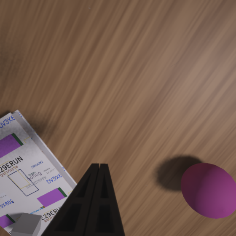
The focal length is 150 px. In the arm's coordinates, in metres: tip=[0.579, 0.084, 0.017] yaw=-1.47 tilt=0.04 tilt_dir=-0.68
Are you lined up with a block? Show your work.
Block: at (27, 225)
Where the gripper would land: (107, 126)
Gap right in the picture ≈ -0.094 m
Gap up in the picture ≈ -0.120 m
Picture right, in the arm's axes = (cos(yaw), sin(yaw)) = (cos(-1.47), sin(-1.47)) = (0.101, -0.995)
Picture up, in the arm's axes = (-sin(yaw), cos(yaw)) = (0.995, 0.101)
Move = gap right * picture right + gap up * picture up = -0.094 * (0.101, -0.995) + (-0.120) * (0.995, 0.101) = (-0.129, 0.081) m
New position = tip + move = (0.579, 0.084) + (-0.129, 0.081) = (0.450, 0.165) m
Length of the move = sqrt((-0.129)^2 + 0.081^2) = 0.152 m
Lined up (within 0.02 m)? 0.152 >= 0.02, so no
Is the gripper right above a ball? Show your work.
Ball: at (209, 190)
Where the gripper would land: (107, 126)
Gap right in the picture ≈ 0.103 m
Gap up in the picture ≈ -0.047 m
Picture right, in the arm's axes = (cos(yaw), sin(yaw)) = (cos(-1.47), sin(-1.47)) = (0.101, -0.995)
Picture up, in the arm's axes = (-sin(yaw), cos(yaw)) = (0.995, 0.101)
Move = gap right * picture right + gap up * picture up = 0.103 * (0.101, -0.995) + (-0.047) * (0.995, 0.101) = (-0.036, -0.107) m
New position = tip + move = (0.579, 0.084) + (-0.036, -0.107) = (0.543, -0.023) m
Length of the move = sqrt((-0.036)^2 + (-0.107)^2) = 0.113 m
Lined up (within 0.02 m)? 0.113 >= 0.02, so no
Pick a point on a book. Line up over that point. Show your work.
Book: at (29, 174)
Where the gripper would land: (107, 126)
Gap right in the picture ≈ -0.091 m
Gap up in the picture ≈ -0.059 m
Picture right, in the arm's axes = (cos(yaw), sin(yaw)) = (cos(-1.47), sin(-1.47)) = (0.101, -0.995)
Picture up, in the arm's axes = (-sin(yaw), cos(yaw)) = (0.995, 0.101)
Move = gap right * picture right + gap up * picture up = -0.091 * (0.101, -0.995) + (-0.059) * (0.995, 0.101) = (-0.068, 0.085) m
New position = tip + move = (0.579, 0.084) + (-0.068, 0.085) = (0.511, 0.169) m
Length of the move = sqrt((-0.068)^2 + 0.085^2) = 0.109 m
Lined up already (within 0.02 m)? 0.109 >= 0.02, so no
